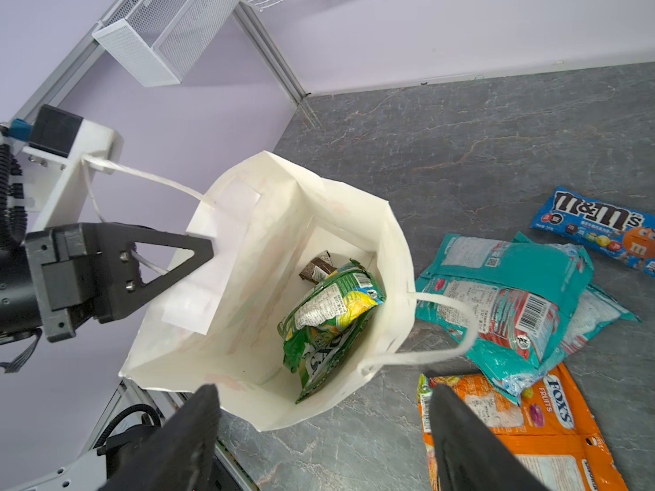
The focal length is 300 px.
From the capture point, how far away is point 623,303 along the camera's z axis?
0.312 metres

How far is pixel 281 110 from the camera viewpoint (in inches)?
31.89

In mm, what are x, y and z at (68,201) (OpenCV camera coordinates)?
(-189, -30, 212)

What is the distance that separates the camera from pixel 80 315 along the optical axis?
7.88 inches

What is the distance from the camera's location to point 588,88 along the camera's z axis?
0.420 metres

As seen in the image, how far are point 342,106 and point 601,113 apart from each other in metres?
0.470

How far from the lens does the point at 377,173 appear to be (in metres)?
0.553

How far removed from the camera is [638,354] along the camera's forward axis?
0.292 metres

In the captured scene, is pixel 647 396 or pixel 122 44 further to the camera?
pixel 122 44

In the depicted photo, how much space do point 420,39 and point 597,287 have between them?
0.477m

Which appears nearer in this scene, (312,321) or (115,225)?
(115,225)

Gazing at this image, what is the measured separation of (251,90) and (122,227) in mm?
630

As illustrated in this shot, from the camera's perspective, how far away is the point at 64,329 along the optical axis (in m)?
0.182

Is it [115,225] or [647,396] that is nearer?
[115,225]

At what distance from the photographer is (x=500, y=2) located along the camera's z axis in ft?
1.445

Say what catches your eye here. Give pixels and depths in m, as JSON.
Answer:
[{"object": "brown bar", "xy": [319, 267], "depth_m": 0.458}]

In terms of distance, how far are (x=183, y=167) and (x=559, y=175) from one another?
2.242 feet

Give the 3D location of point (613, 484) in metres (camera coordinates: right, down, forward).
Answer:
(0.239, 0.187, 0.261)
